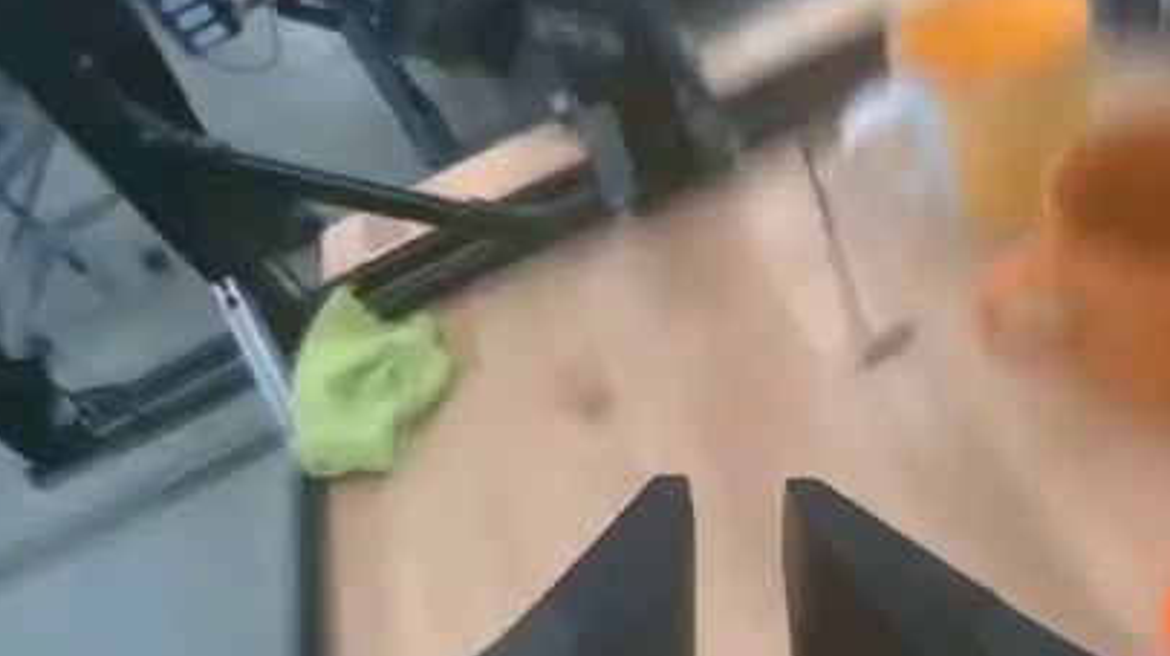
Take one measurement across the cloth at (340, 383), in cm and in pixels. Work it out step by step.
Actual span ≈ 11.1 cm
Edges: (294, 365), (425, 417)
Span in pixels = sqrt((425 - 294)^2 + (417 - 365)^2) = 141 px
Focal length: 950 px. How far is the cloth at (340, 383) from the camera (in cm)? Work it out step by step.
Depth = focal length * actual span / span in pixels = 950 * 11.1 / 141 = 74.8 cm
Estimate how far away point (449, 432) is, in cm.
71.8
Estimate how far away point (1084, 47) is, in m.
0.401
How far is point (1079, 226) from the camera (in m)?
0.373
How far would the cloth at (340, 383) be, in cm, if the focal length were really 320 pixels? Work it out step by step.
Depth = focal length * actual span / span in pixels = 320 * 11.1 / 141 = 25.2 cm
